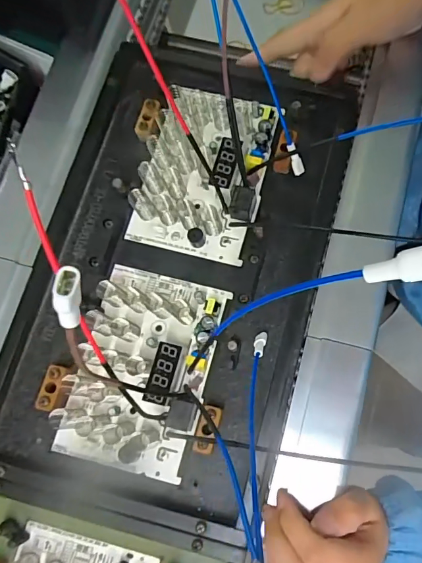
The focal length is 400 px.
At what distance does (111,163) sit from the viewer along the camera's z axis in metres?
0.342

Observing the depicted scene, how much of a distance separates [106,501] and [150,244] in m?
0.181

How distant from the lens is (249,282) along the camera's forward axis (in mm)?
284

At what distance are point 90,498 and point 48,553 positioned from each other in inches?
1.72

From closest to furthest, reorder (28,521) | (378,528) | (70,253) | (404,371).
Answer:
(378,528) → (28,521) → (70,253) → (404,371)

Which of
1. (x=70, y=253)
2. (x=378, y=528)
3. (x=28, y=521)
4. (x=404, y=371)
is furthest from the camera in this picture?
(x=404, y=371)

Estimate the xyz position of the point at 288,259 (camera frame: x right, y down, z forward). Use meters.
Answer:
(0.060, -0.015, 0.297)

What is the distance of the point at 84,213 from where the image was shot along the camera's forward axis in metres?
0.332

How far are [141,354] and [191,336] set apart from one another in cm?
3.7

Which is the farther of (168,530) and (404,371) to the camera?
(404,371)

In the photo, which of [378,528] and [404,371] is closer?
[378,528]

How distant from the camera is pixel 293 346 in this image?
0.908 feet

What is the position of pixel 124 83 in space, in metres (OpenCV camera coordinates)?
(-0.063, -0.152, 0.349)

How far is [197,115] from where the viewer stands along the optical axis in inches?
13.34

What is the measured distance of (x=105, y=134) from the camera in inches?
13.72

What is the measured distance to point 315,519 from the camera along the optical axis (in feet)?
0.719

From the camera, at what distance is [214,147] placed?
1.077 feet

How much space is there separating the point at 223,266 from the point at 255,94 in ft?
0.478

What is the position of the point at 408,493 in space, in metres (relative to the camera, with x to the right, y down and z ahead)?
(0.153, 0.164, 0.273)

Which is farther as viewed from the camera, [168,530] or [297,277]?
[297,277]

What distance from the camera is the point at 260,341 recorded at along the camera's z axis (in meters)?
0.269

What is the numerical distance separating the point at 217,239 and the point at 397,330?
0.992 feet
